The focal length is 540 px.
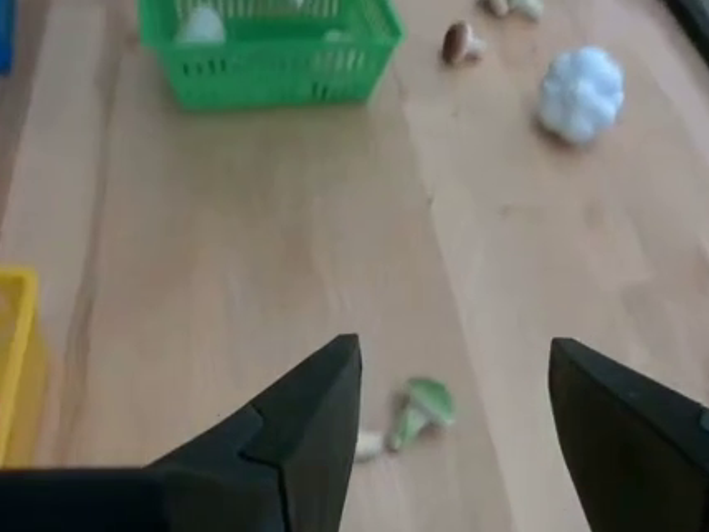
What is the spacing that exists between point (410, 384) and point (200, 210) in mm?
156

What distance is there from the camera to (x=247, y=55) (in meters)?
0.317

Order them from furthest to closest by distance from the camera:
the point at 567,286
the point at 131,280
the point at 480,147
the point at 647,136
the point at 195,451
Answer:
the point at 647,136, the point at 480,147, the point at 567,286, the point at 131,280, the point at 195,451

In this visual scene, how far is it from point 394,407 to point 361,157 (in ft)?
0.541

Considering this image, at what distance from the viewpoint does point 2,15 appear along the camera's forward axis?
13.32 inches

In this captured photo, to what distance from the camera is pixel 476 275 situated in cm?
31.2

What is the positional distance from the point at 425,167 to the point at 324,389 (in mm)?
289

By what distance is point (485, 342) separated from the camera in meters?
0.289

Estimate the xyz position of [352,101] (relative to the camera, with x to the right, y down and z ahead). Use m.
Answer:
(0.000, -0.115, 0.376)

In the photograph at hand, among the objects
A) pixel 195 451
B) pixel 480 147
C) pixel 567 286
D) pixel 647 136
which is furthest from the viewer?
pixel 647 136

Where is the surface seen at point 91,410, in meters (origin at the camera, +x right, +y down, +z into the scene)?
(-0.117, 0.065, 0.251)

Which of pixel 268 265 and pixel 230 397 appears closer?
pixel 230 397

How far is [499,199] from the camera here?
1.134ft

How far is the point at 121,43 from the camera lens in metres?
0.378

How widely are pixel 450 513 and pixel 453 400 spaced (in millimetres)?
53

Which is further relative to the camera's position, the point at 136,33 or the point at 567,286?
the point at 136,33

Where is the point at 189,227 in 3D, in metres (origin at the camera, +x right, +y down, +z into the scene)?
(-0.091, -0.022, 0.307)

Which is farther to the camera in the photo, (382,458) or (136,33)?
(136,33)

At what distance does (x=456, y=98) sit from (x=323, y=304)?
7.91 inches

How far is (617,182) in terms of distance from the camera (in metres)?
0.368

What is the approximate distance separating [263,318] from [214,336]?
0.026m

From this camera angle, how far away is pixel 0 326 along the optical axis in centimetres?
24.0

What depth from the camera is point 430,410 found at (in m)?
0.243
